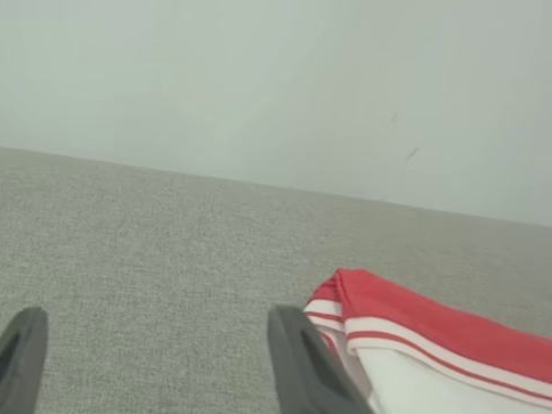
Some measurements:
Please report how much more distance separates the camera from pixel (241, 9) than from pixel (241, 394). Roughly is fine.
35 centimetres
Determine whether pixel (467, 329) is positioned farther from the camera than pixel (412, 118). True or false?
false
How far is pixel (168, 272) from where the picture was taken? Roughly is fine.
29 centimetres
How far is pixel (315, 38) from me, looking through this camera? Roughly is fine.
60 centimetres
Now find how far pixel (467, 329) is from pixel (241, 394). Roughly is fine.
12 centimetres
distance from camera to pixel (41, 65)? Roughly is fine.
56 centimetres
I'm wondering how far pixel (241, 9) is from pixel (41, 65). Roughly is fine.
20 centimetres
